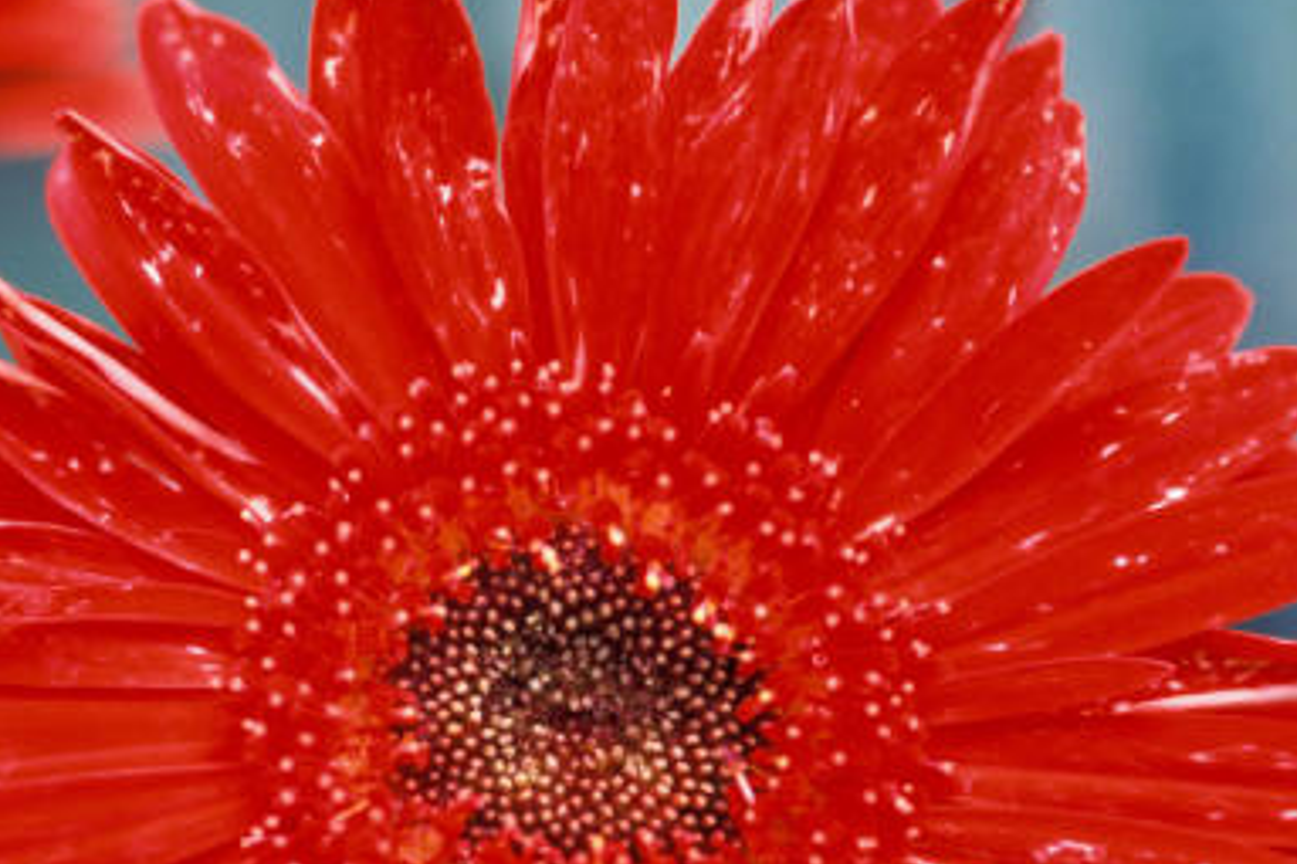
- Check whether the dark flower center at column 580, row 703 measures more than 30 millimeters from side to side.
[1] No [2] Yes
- 1
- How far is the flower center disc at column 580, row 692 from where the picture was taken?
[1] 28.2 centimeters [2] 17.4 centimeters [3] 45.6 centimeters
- 1
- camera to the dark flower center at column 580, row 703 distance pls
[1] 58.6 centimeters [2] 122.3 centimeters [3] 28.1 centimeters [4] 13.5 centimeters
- 3
